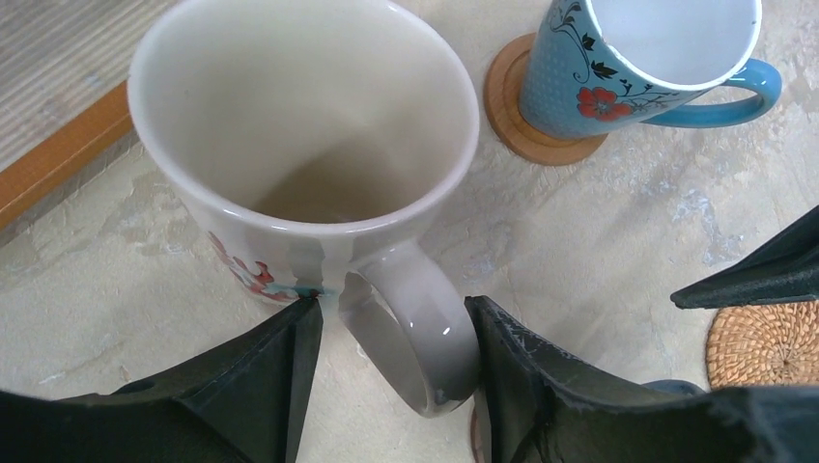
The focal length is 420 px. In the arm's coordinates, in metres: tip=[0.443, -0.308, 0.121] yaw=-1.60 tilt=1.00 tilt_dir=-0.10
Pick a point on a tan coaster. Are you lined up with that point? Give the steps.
Tan coaster: at (763, 338)
Spot straight below the gripper: (393, 305)
Gap right in the image ≈ 0.255 m
Gap up in the image ≈ -0.021 m
Image right, in the arm's axes = (cos(yaw), sin(yaw)) = (cos(-1.60), sin(-1.60)) = (-0.029, -1.000)
Image up, in the arm's axes = (-sin(yaw), cos(yaw)) = (1.000, -0.029)
Move = gap right × image right + gap up × image up = 0.255 × (-0.029, -1.000) + (-0.021) × (1.000, -0.029) = (-0.028, -0.254) m
New position = tip + move = (0.443, -0.308) + (-0.028, -0.254) = (0.415, -0.562) m
Distance to move = √((-0.028)² + (-0.254)²) = 0.256 m
Lined up (within 0.02 m)? 0.256 ≥ 0.02, so no
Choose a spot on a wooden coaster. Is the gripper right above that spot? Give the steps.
Wooden coaster: at (544, 149)
Spot straight below the gripper: (393, 305)
Gap right in the image ≈ 0.100 m
Gap up in the image ≈ 0.098 m
Image right, in the arm's axes = (cos(yaw), sin(yaw)) = (cos(-1.60), sin(-1.60)) = (-0.029, -1.000)
Image up, in the arm's axes = (-sin(yaw), cos(yaw)) = (1.000, -0.029)
Move = gap right × image right + gap up × image up = 0.100 × (-0.029, -1.000) + 0.098 × (1.000, -0.029) = (0.095, -0.103) m
New position = tip + move = (0.443, -0.308) + (0.095, -0.103) = (0.538, -0.411) m
Distance to move = √(0.095² + (-0.103)²) = 0.140 m
Lined up (within 0.02 m)? 0.140 ≥ 0.02, so no
